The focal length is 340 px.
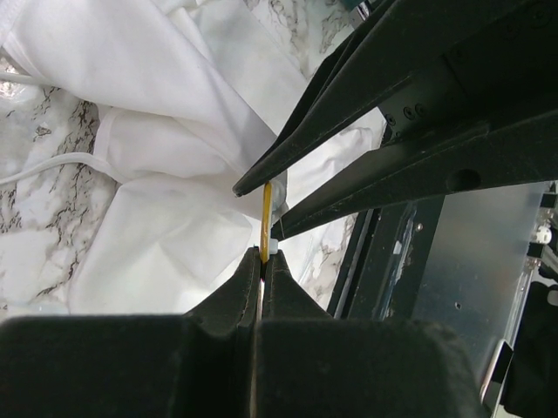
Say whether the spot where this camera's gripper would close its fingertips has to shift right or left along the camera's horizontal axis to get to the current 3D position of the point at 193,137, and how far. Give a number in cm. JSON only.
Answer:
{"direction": "left", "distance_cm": 3.5}

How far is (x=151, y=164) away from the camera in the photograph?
0.174m

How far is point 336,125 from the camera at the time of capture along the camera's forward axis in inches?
4.40

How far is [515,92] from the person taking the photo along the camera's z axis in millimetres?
98

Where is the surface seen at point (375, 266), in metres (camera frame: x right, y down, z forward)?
(0.107, 0.061, 0.389)

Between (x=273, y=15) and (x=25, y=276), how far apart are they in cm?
24.9

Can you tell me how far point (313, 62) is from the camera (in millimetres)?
298

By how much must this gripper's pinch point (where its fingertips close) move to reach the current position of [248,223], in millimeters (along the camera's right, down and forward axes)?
(-20, -11, 120)

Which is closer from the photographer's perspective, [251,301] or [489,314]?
[251,301]

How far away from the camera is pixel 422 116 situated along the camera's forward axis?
0.433 feet

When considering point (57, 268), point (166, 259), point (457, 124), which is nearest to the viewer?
point (457, 124)

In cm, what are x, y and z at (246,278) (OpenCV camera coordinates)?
(-1.1, 2.0, 10.6)

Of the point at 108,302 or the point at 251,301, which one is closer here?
the point at 251,301

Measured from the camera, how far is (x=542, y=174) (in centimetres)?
9.0

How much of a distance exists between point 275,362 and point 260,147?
131 millimetres

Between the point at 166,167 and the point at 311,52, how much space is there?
0.621 ft

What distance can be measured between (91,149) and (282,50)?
16.5cm

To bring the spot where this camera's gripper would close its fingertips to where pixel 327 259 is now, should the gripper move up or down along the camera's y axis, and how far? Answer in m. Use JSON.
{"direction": "down", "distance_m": 0.028}

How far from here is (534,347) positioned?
0.857 meters

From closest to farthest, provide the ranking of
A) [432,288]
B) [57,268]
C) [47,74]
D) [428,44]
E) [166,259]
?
[428,44], [47,74], [57,268], [166,259], [432,288]

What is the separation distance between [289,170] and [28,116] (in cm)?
18.3

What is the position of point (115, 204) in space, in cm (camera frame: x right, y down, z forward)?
(-10.3, -0.6, 21.0)

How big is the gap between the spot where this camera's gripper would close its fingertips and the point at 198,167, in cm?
5.7

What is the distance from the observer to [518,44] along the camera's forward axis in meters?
0.089

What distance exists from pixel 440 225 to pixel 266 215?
1.328 feet

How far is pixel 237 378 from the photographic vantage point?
0.181 ft

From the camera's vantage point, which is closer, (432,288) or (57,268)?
(57,268)
